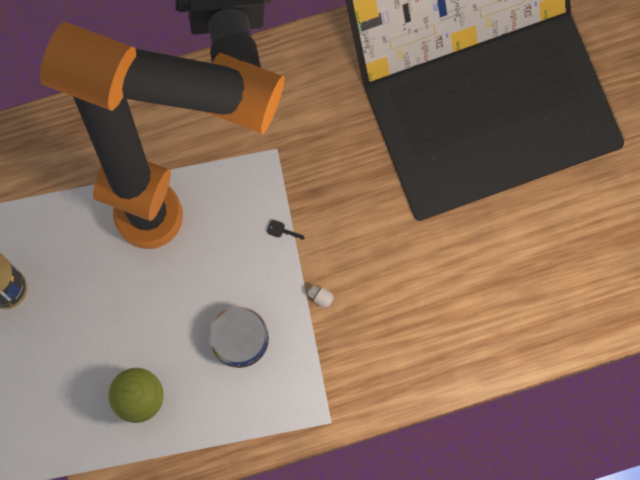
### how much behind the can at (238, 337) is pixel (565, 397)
About 2.1 feet

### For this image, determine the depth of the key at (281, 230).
About 8.2 feet

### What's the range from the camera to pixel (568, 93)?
About 8.3 feet

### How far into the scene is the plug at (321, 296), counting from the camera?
About 8.0 feet

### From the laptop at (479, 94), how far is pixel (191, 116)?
About 1.4 feet

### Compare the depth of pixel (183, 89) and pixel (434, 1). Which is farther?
Pixel (434, 1)

